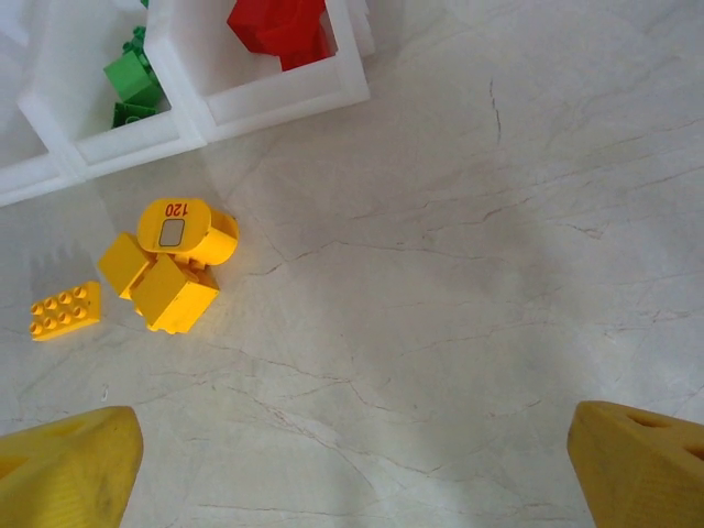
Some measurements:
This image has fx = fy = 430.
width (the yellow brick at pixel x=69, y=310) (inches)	1.3
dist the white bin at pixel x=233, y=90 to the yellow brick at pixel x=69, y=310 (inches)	8.4
